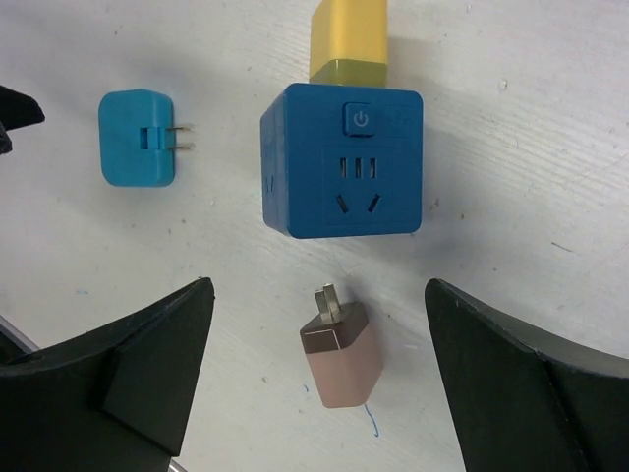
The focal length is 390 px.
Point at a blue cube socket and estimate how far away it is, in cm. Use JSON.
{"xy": [342, 163], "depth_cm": 15.2}
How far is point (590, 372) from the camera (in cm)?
6.1
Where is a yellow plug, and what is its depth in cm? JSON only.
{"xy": [348, 39], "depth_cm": 16.1}
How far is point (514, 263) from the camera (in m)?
0.193
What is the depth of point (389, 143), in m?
0.155
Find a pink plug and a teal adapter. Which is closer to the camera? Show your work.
Pink plug: at (342, 358), depth ≈ 19.1 cm
Teal adapter: at (138, 138), depth ≈ 25.8 cm
Compare the depths: 19.1 < 25.8
Closer to the camera: pink plug
